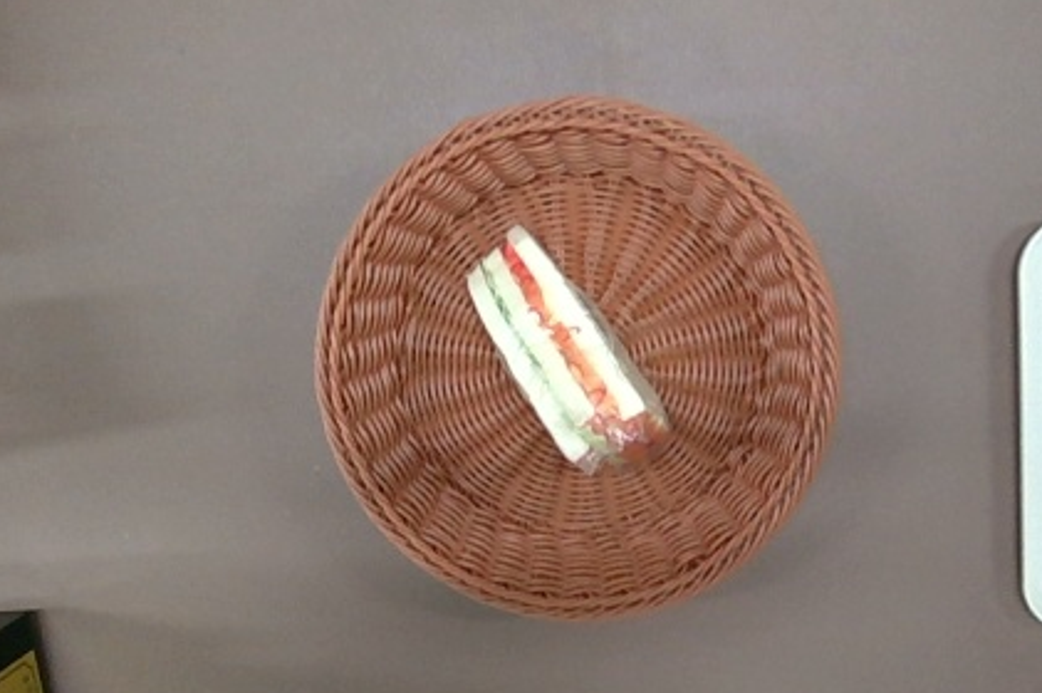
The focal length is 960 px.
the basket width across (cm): 28.9
